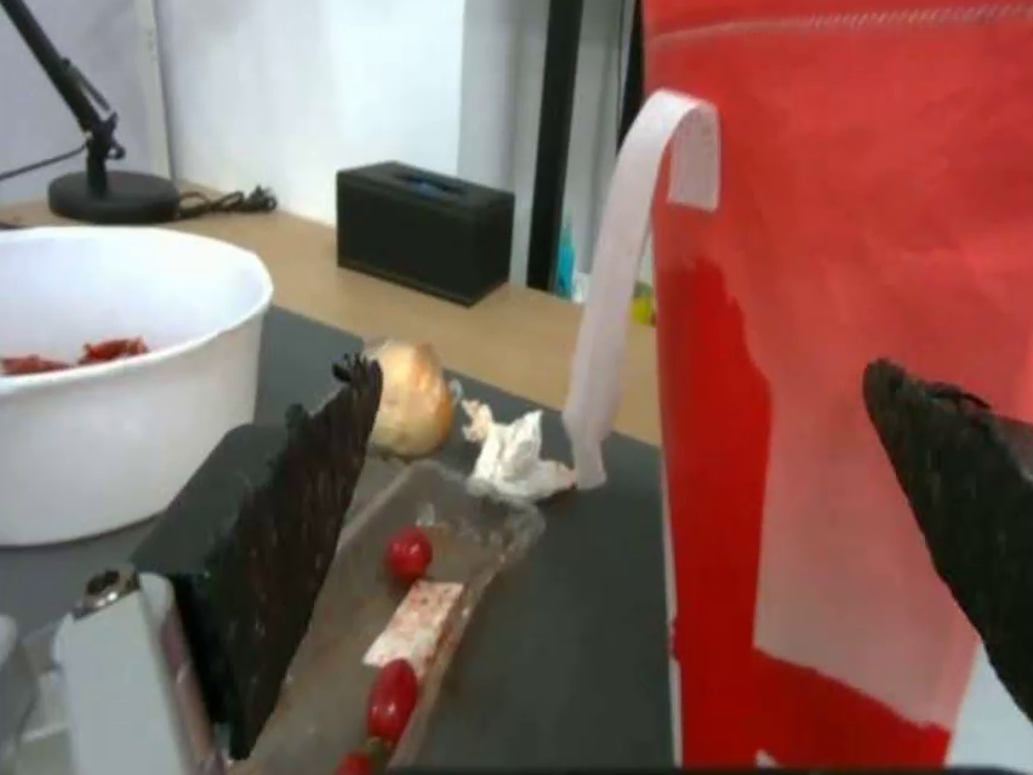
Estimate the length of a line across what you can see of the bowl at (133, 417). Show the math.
Real size ≈ 21.5 cm
Opposite edges: (133, 228), (133, 522)
Apparent size = 522 - 228 = 294 px
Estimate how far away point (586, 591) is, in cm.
40.0
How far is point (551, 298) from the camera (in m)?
0.829
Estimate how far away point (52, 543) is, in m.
0.357
